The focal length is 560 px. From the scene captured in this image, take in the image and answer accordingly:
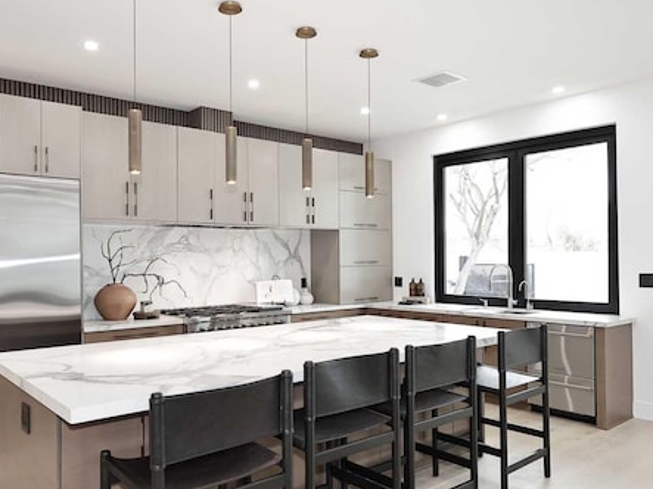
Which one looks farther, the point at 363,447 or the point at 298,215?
the point at 298,215

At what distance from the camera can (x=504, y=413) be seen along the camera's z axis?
3.00m

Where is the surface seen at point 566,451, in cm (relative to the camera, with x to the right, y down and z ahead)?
(159, 138, 382)

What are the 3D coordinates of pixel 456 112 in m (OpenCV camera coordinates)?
(1.24, -1.27, 5.49)

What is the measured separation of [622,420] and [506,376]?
6.81 ft

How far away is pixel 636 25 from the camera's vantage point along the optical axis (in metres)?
3.52

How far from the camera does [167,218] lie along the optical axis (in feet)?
14.8

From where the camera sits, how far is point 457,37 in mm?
3635

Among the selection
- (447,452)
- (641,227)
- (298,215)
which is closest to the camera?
(447,452)

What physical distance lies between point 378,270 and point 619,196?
2471 millimetres

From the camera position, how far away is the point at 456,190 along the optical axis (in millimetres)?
6025

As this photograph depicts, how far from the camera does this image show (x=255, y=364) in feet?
7.72

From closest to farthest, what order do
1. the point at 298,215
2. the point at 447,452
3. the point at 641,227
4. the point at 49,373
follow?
the point at 49,373 < the point at 447,452 < the point at 641,227 < the point at 298,215

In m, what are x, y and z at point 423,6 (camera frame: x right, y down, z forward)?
(0.54, -1.32, 3.16)

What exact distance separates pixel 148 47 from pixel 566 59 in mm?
2904

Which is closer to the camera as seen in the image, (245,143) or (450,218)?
(245,143)

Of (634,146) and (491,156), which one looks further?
(491,156)

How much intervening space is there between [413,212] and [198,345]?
390 centimetres

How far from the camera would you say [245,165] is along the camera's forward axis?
5071 mm

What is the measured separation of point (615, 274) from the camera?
4.81m

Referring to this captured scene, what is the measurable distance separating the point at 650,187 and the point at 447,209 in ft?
6.42

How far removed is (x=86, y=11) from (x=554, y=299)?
4434mm

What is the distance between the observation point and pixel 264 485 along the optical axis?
1903 millimetres
